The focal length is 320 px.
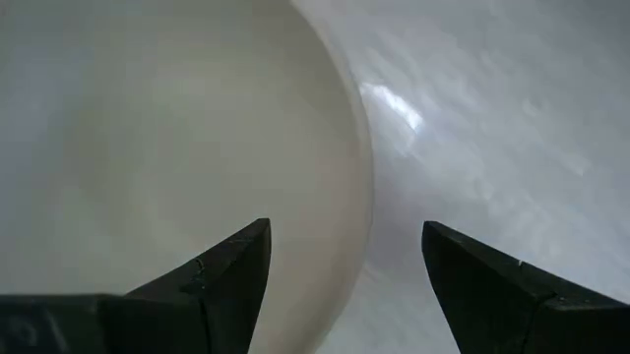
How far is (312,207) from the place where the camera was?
16.6cm

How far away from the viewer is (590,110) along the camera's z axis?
0.149m

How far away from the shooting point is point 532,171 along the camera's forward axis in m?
0.154

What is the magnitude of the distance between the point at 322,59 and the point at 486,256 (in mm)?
124

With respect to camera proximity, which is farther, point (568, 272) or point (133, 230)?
point (133, 230)

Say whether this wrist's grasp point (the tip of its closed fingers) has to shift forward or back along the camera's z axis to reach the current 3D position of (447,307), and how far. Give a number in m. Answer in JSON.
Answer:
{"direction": "back", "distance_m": 0.020}

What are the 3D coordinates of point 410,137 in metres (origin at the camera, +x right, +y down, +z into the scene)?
(0.047, -0.021, 0.162)

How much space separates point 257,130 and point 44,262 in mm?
160

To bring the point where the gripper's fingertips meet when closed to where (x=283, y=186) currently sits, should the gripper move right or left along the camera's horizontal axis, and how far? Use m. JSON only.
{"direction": "left", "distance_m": 0.030}

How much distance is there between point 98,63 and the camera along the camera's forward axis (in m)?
0.183

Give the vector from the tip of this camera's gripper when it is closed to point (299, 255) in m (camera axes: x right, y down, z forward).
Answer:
(-0.021, 0.023, 0.058)

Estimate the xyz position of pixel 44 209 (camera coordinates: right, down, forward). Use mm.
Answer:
(-169, 20, 194)

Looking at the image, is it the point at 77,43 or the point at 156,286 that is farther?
the point at 77,43

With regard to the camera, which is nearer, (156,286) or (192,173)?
(156,286)

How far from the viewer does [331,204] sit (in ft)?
0.541

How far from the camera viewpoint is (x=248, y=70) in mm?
169

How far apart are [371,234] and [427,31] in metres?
0.108

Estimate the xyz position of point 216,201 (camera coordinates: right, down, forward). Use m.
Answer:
(-0.057, 0.013, 0.175)

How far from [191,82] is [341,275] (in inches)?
5.26

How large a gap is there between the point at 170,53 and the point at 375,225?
0.483 feet

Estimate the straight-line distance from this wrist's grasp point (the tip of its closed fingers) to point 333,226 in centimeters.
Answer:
5.6

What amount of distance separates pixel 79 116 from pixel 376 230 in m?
0.186

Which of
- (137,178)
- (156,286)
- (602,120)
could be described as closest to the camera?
(156,286)

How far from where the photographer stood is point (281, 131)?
6.64 inches

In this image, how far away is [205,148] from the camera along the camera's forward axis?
0.578ft

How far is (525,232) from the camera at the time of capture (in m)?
0.155

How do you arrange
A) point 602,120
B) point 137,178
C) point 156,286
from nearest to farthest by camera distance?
point 156,286
point 602,120
point 137,178
